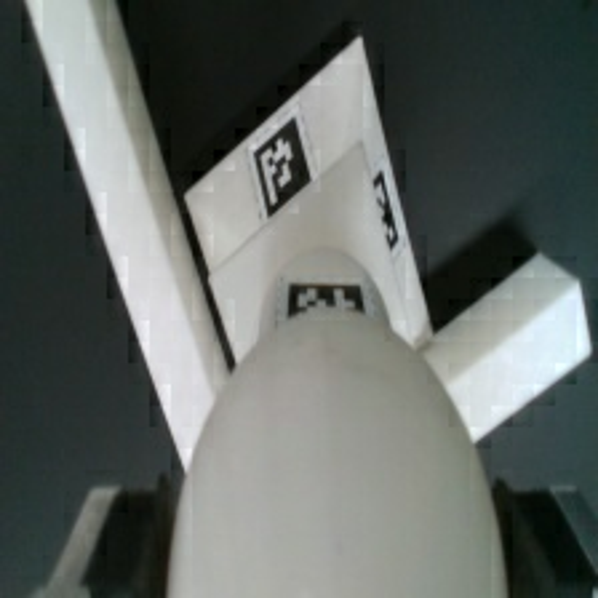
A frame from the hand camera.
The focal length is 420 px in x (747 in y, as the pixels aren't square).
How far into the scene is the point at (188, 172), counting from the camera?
approx. 0.192m

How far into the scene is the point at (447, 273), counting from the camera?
approx. 0.204m

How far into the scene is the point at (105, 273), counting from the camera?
approx. 0.198m

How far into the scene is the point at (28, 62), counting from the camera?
approx. 0.182m

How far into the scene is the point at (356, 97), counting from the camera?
approx. 0.178m

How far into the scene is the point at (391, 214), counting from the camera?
approx. 0.185m

